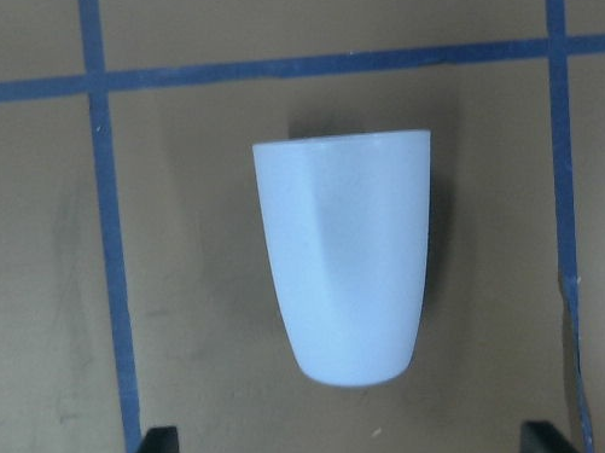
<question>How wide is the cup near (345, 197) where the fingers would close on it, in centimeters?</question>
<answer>6.7 cm</answer>
